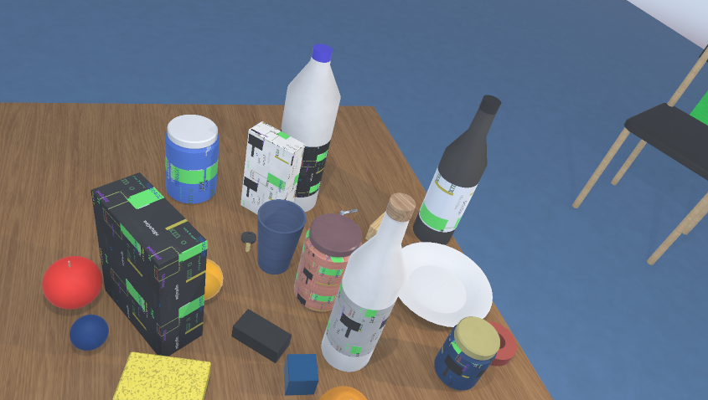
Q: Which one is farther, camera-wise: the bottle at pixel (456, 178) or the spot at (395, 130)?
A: the spot at (395, 130)
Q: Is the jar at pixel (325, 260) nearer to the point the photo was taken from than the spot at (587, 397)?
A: yes
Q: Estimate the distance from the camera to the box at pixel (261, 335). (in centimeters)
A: 73 cm
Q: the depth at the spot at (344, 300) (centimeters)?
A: 66 cm
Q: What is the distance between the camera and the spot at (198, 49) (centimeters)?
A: 265 cm
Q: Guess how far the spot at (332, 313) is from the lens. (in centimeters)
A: 71 cm
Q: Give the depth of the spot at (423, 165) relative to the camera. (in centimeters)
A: 234 cm
